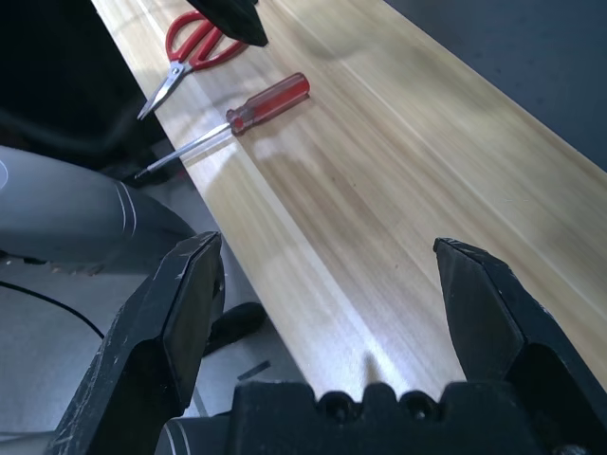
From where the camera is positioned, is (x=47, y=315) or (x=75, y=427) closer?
(x=75, y=427)

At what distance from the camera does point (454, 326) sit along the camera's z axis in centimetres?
11.0

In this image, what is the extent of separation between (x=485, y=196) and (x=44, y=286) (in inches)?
42.24

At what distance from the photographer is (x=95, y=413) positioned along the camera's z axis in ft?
0.21

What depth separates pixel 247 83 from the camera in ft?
1.26

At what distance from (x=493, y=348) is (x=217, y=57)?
1.295 ft

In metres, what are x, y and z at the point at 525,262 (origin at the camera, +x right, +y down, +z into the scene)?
(0.167, 0.025, 0.271)

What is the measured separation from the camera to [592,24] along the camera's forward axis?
0.859 feet

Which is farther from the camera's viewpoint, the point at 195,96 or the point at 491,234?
the point at 195,96

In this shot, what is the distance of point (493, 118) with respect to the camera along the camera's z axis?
338 mm

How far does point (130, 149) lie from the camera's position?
0.91m

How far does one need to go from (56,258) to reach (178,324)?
317 millimetres

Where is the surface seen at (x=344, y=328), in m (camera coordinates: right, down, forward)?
(0.033, 0.069, 0.257)

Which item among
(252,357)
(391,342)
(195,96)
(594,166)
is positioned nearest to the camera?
(391,342)

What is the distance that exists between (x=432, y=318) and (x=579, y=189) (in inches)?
6.65

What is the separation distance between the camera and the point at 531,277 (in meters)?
0.27

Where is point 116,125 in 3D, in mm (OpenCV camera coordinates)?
(-407, -231, 846)

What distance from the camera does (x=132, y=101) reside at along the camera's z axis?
92.7cm

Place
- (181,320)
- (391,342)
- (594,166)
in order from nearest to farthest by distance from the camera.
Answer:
1. (181,320)
2. (391,342)
3. (594,166)

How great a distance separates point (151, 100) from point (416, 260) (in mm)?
295

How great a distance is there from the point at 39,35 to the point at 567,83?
89.0 cm

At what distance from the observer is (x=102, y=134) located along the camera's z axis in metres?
0.98
